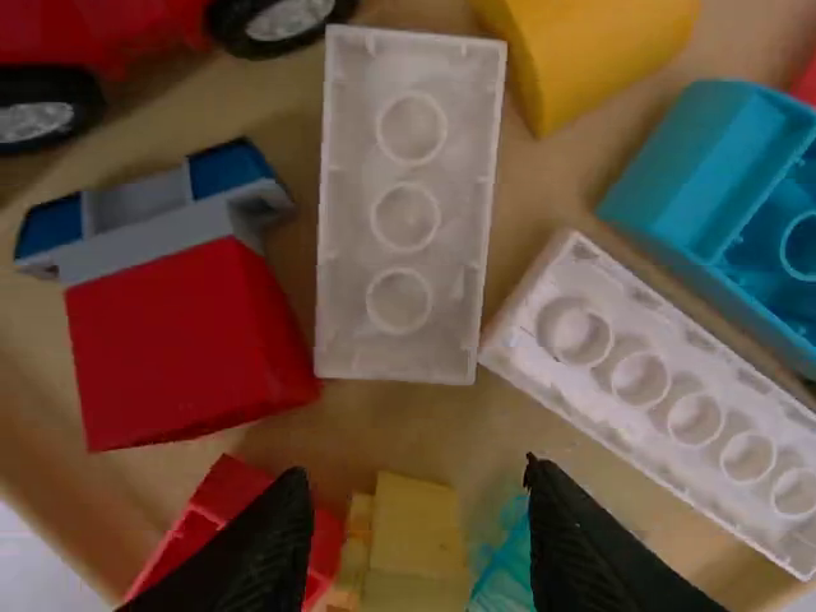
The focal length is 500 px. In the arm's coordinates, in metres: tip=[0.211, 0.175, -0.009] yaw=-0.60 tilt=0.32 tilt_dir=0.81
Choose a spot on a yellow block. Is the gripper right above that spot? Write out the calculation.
Yellow block: pixel (416, 525)
Spot straight below the gripper: (416, 445)
Gap right in the picture ≈ -0.001 m
Gap up in the picture ≈ -0.009 m
Picture right, in the arm's axes = (cos(yaw), sin(yaw)) = (cos(-0.60), sin(-0.60)) = (0.825, -0.565)
Picture up, in the arm's axes = (-sin(yaw), cos(yaw)) = (0.565, 0.825)
Move = gap right × picture right + gap up × picture up = -0.001 × (0.825, -0.565) + (-0.009) × (0.565, 0.825) = (-0.006, -0.007) m
New position = tip + move = (0.211, 0.175) + (-0.006, -0.007) = (0.205, 0.168) m
Length of the move = √((-0.006)² + (-0.007)²) = 0.009 m
Lined up (within 0.02 m)? 0.009 < 0.02, so yes
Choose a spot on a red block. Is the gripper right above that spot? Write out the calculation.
Red block: pixel (185, 338)
Spot straight below the gripper: (416, 445)
Gap right in the picture ≈ -0.040 m
Gap up in the picture ≈ 0.032 m
Picture right, in the arm's axes = (cos(yaw), sin(yaw)) = (cos(-0.60), sin(-0.60)) = (0.825, -0.565)
Picture up, in the arm's axes = (-sin(yaw), cos(yaw)) = (0.565, 0.825)
Move = gap right × picture right + gap up × picture up = -0.040 × (0.825, -0.565) + 0.032 × (0.565, 0.825) = (-0.015, 0.049) m
New position = tip + move = (0.211, 0.175) + (-0.015, 0.049) = (0.196, 0.224) m
Length of the move = √((-0.015)² + 0.049²) = 0.051 m
Lined up (within 0.02 m)? 0.051 ≥ 0.02, so no
